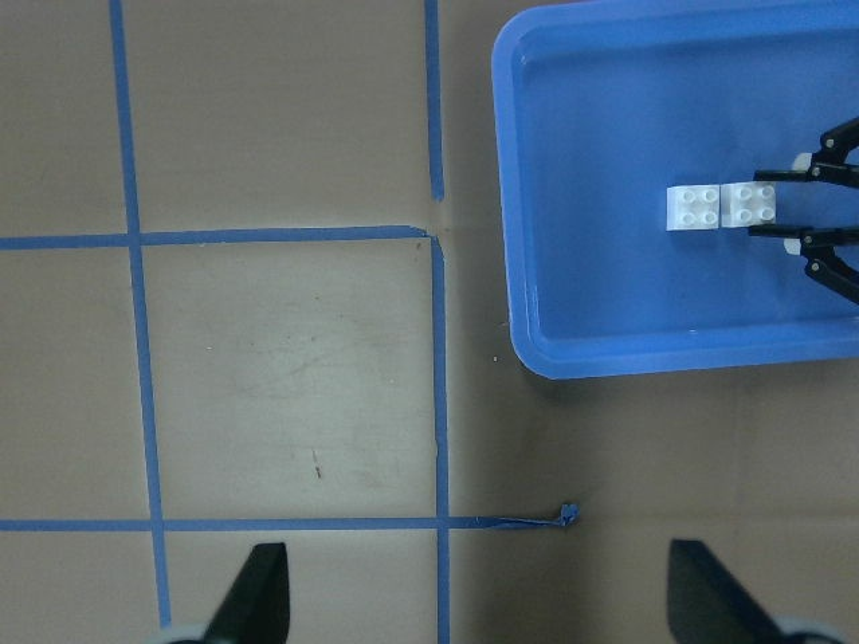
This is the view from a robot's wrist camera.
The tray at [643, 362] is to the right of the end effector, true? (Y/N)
Y
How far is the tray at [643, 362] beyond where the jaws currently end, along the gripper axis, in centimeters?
30.9
